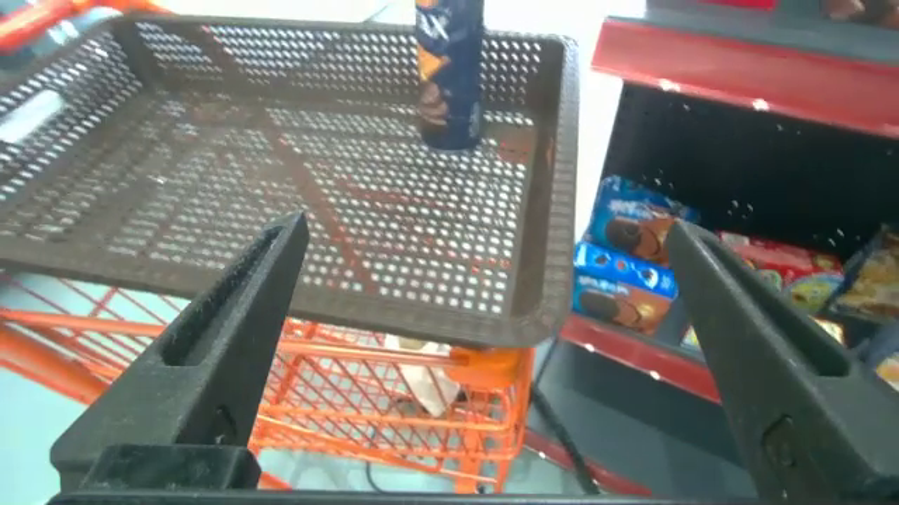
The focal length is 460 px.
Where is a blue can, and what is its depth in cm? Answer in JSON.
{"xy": [447, 117], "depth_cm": 42.3}
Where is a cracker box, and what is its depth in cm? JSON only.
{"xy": [625, 288], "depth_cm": 60.7}
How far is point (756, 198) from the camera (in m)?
0.637
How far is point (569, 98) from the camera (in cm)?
38.0
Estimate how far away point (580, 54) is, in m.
0.430
